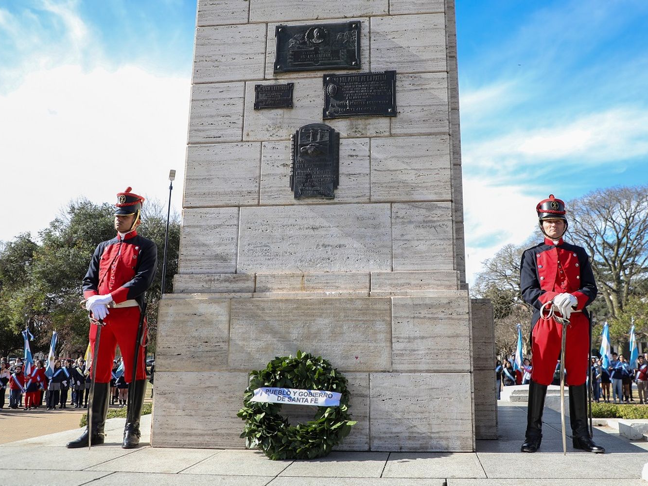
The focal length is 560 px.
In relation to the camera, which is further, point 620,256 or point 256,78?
point 620,256

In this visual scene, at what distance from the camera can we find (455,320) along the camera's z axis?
5685 mm

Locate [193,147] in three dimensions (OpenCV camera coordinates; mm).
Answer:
(-1565, -1143, 6797)

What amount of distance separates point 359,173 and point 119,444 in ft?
13.0

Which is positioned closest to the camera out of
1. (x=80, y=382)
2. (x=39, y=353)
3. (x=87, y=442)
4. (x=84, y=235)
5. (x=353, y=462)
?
(x=353, y=462)

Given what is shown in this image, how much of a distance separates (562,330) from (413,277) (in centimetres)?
157

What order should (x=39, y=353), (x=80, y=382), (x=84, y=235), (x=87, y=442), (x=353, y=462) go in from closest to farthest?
1. (x=353, y=462)
2. (x=87, y=442)
3. (x=80, y=382)
4. (x=84, y=235)
5. (x=39, y=353)

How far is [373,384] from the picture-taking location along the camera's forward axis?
5.66m

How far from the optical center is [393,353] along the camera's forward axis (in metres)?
5.70

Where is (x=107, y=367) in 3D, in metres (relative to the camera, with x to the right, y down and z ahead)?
(-2.33, 1.34, 6.12)

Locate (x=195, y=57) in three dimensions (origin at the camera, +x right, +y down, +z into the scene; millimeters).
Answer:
(-1616, -2335, 7099)

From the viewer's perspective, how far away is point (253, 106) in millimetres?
6811

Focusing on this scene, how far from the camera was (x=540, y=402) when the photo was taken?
5648 millimetres

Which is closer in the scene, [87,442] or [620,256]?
[87,442]

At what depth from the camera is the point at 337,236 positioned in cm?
631

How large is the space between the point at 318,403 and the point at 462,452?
148 centimetres

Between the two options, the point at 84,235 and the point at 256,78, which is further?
the point at 84,235

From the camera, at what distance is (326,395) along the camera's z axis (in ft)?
17.7

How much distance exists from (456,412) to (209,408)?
252cm

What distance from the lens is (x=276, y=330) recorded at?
5.92 meters

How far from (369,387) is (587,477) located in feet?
6.99

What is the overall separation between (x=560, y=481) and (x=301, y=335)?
276 cm

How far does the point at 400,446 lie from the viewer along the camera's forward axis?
216 inches
